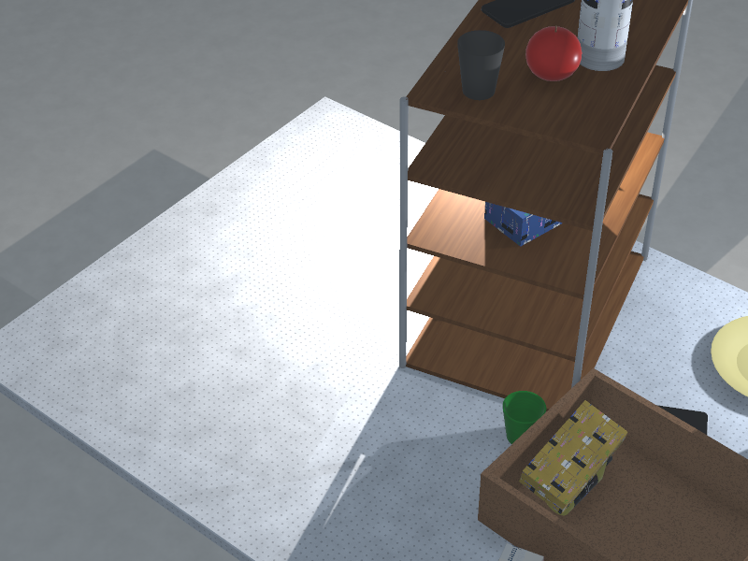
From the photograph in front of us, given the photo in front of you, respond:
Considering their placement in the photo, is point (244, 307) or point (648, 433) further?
point (244, 307)

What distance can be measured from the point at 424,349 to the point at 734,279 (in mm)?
1663

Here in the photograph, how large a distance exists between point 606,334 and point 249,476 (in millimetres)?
710

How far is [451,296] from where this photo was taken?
2.285 meters

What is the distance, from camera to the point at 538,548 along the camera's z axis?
204.3 cm

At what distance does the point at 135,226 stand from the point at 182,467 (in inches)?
72.91

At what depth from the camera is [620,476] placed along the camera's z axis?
218.4 centimetres

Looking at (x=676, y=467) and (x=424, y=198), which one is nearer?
(x=676, y=467)

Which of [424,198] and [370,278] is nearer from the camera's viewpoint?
[370,278]

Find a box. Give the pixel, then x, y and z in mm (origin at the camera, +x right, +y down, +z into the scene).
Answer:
(572, 456), at (316, 280, 2088)

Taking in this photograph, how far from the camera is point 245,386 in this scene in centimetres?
234.4

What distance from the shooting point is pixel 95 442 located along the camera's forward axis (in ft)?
7.392

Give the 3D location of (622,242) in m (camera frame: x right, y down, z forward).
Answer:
(0.450, -0.069, 2.383)

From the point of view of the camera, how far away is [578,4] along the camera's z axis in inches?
85.33

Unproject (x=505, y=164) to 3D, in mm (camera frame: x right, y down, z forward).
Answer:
(209, -185, 2091)

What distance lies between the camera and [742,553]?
6.791 feet

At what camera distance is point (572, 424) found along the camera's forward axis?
2.120 metres

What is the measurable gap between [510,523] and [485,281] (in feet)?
1.491
